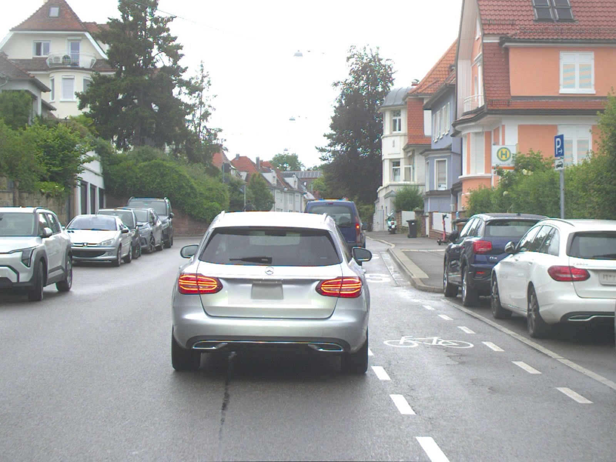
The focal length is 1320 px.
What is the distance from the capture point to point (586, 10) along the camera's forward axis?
56665mm

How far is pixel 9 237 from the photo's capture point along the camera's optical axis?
22103 mm

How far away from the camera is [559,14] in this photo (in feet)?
184

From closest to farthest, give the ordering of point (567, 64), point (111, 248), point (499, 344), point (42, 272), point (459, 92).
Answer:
point (499, 344), point (42, 272), point (111, 248), point (567, 64), point (459, 92)

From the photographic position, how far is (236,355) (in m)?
11.3

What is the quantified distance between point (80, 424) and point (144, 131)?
6876 centimetres

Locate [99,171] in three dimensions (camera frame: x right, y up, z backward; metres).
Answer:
(-9.58, 2.73, -60.65)

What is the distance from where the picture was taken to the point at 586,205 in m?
28.7

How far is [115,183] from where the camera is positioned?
65.9 meters

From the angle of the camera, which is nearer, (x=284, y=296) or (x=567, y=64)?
(x=284, y=296)

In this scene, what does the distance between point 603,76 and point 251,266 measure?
4642cm

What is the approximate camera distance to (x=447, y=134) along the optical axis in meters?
77.2

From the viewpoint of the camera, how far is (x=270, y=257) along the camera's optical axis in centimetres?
1091

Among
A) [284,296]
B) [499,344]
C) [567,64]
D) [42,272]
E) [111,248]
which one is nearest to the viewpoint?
[284,296]

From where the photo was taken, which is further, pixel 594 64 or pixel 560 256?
pixel 594 64

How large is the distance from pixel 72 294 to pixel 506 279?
8.63 m

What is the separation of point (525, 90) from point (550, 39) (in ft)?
7.58

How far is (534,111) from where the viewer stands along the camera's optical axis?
5434 cm

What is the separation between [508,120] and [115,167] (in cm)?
2115

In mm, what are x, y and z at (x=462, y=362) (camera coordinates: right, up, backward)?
(1563, -1319, -13381)

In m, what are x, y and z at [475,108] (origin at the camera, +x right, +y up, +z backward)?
(8.05, 5.86, -63.39)

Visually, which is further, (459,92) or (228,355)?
(459,92)

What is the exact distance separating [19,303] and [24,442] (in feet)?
42.2
